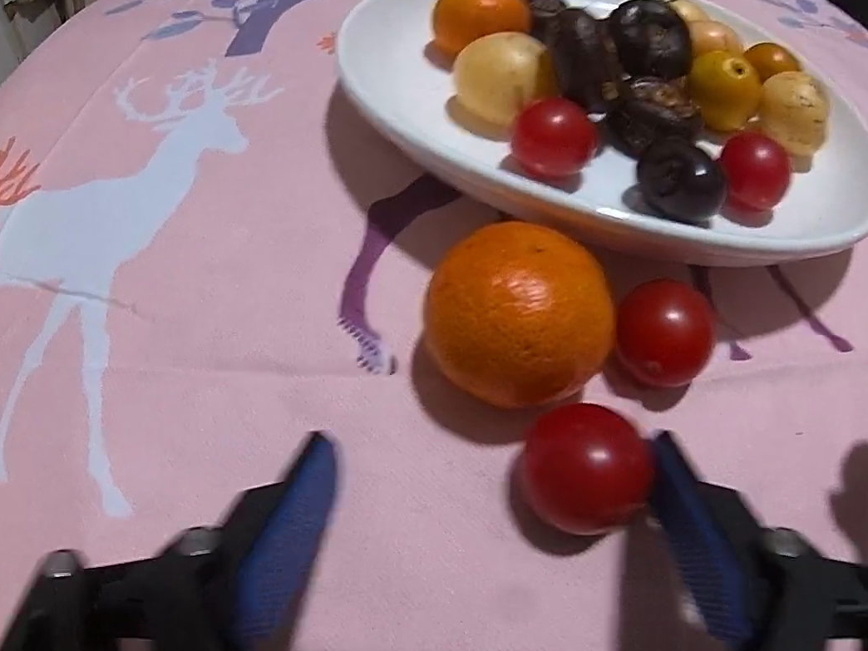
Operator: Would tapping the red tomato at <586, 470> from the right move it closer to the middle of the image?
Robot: yes
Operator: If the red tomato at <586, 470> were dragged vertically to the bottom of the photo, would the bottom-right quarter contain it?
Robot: yes
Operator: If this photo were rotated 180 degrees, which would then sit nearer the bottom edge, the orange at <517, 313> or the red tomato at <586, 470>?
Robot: the orange
